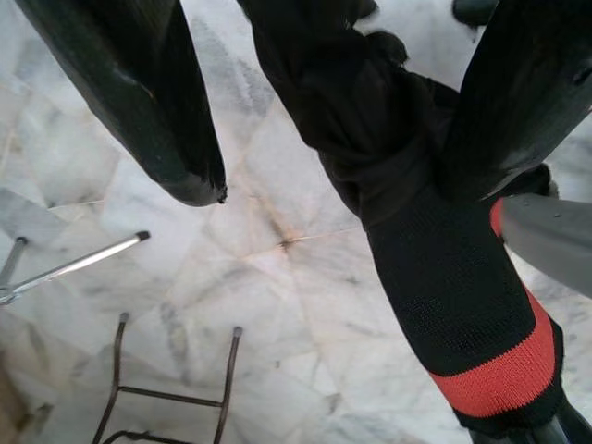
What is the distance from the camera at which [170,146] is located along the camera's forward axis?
64 mm

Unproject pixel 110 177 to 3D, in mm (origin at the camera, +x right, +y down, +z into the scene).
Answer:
(-497, -144, 983)

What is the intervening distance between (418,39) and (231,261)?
2.304 ft

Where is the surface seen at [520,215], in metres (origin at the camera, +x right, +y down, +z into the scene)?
(0.224, -0.015, 0.369)

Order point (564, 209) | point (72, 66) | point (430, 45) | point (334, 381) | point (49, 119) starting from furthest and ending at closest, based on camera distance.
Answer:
point (334, 381) → point (49, 119) → point (430, 45) → point (564, 209) → point (72, 66)

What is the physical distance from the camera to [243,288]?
1070mm

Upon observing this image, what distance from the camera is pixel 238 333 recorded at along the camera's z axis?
3.682ft

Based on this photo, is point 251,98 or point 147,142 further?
point 251,98

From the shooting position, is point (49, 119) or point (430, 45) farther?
point (49, 119)

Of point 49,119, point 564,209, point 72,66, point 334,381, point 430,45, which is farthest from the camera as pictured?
point 334,381

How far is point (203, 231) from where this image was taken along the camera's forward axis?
1.01 m

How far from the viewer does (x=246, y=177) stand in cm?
93.0

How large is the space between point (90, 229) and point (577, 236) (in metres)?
1.12

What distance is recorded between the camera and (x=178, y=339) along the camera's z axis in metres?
1.19

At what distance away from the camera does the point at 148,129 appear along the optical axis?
6.1 cm

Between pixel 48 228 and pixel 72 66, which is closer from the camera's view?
pixel 72 66

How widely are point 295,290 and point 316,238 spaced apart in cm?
17.8

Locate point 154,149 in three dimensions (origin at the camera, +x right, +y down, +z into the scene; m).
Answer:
(-0.025, -0.014, 0.064)

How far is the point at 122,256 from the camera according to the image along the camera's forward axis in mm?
1079

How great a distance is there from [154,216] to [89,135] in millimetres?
263

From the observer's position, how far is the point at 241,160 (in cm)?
91.3

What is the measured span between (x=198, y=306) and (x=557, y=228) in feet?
3.24

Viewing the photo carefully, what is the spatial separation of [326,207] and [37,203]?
832mm
